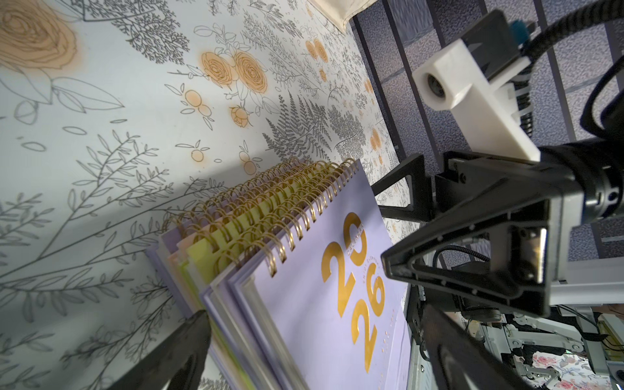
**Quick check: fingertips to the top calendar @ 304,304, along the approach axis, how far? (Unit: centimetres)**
Looks like 0.9 centimetres.

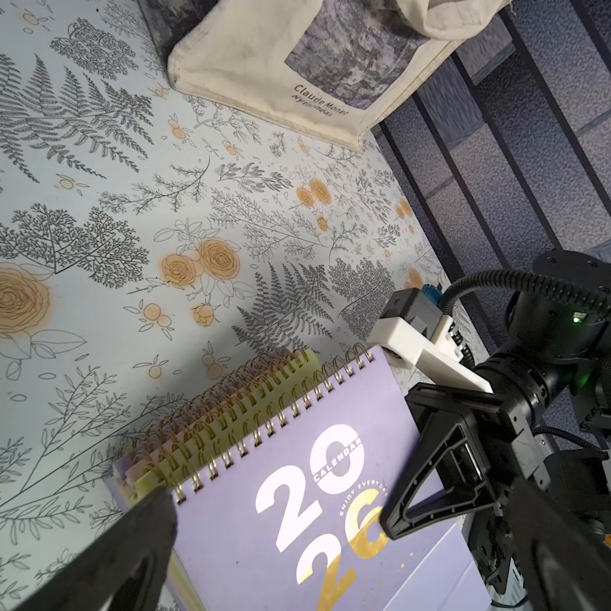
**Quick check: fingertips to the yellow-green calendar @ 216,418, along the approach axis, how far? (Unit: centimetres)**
Looks like 9.9 centimetres.

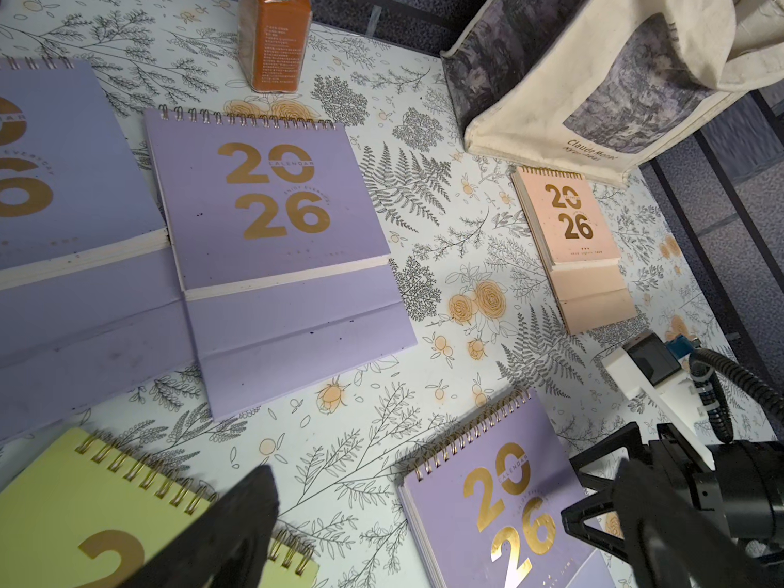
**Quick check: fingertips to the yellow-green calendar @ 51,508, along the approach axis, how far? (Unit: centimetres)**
Looks like 4.1 centimetres.

